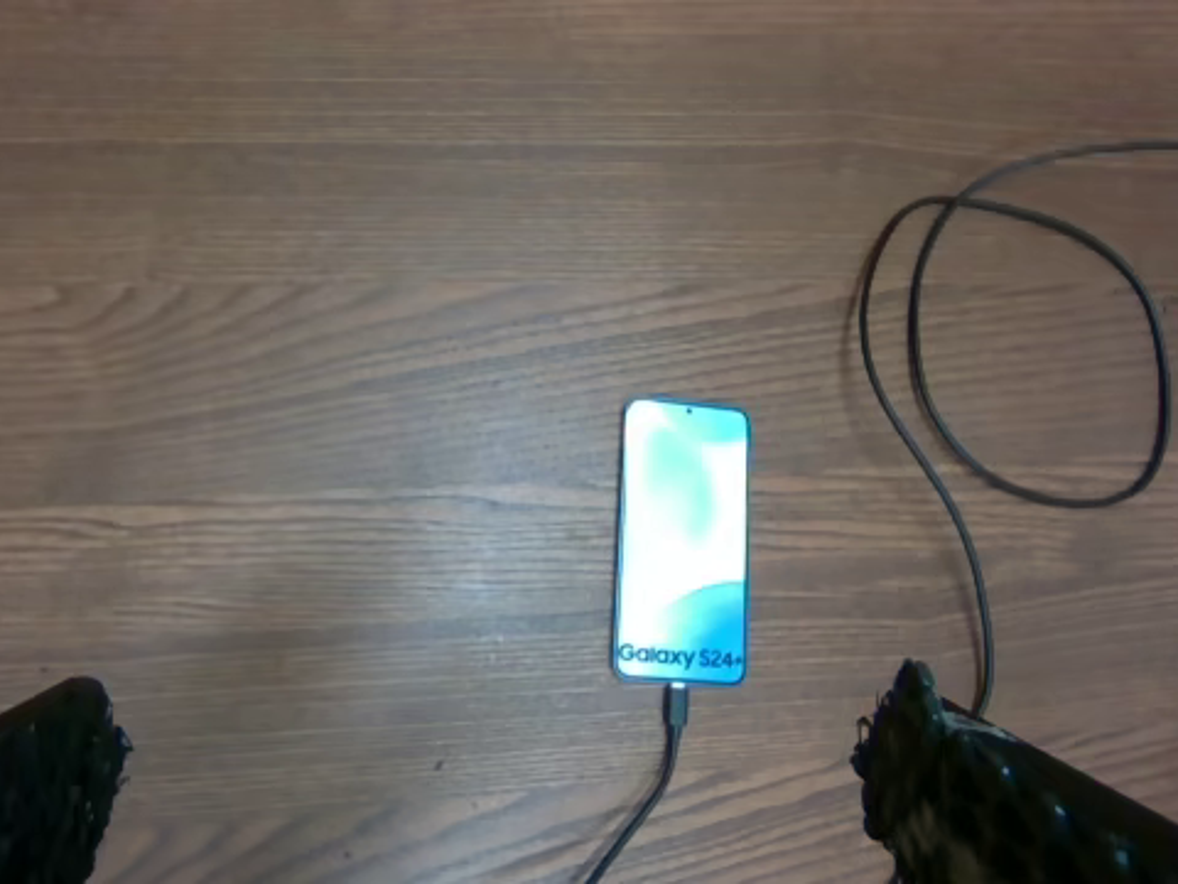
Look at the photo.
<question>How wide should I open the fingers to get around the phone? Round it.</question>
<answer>7 cm</answer>
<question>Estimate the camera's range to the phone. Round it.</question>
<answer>45 cm</answer>
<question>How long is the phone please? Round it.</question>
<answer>16 cm</answer>
